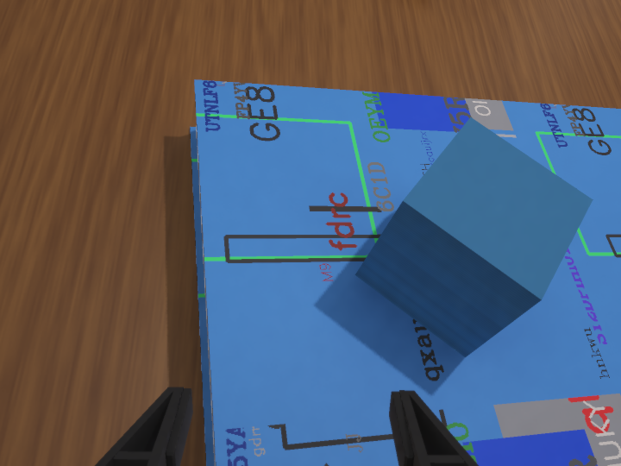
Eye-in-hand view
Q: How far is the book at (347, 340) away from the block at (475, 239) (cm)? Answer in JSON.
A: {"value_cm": 4.4}
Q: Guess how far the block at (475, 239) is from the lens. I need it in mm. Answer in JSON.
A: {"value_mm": 133}
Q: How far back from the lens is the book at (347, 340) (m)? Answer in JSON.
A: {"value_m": 0.153}
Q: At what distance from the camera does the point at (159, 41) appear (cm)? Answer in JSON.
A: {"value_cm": 22.7}
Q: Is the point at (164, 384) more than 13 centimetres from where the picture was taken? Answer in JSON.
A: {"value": true}
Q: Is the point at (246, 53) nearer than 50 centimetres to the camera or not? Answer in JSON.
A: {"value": true}
